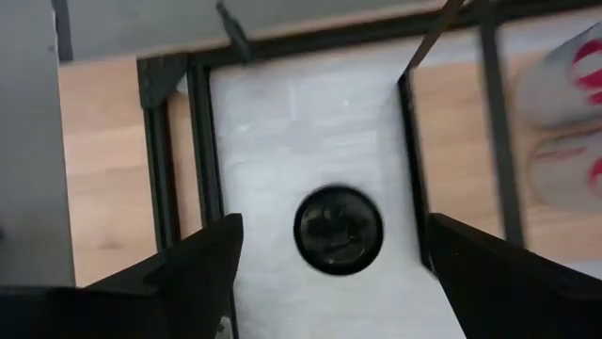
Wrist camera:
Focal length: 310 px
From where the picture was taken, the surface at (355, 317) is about 33 cm away.
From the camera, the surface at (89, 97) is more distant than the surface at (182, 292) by 30 cm.
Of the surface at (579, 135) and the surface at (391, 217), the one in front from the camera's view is the surface at (579, 135).
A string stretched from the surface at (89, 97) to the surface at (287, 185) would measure 26 cm.
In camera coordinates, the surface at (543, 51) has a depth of 28 cm.
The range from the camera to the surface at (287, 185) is 34 cm.
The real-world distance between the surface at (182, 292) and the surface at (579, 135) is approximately 29 cm.
